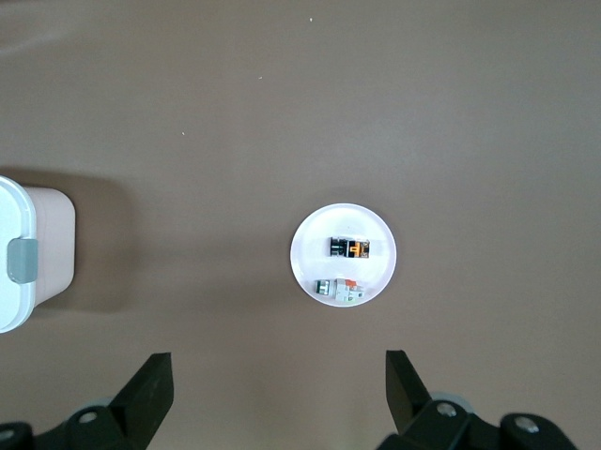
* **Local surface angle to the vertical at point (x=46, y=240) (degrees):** 16
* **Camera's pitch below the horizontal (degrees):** 83
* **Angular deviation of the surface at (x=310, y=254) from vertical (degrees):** 88
